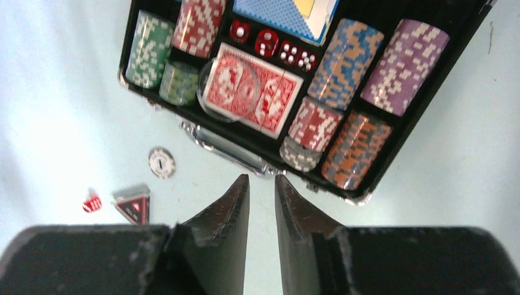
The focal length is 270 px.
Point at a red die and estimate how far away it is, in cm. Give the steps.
Pixel: (266, 44)
Edges: (261, 55), (272, 30)
Size in pixels = √((272 - 261)² + (55 - 30)²) = 27 px
Physical size ≈ 2.5 cm
Distance from the camera = focal length · physical size / size in pixels = 270 · 2.5 / 27 = 25.0 cm
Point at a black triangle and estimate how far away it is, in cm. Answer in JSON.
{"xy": [134, 208], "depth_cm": 37.7}
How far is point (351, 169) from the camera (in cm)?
23.6
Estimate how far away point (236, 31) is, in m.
0.25
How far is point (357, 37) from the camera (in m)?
0.21
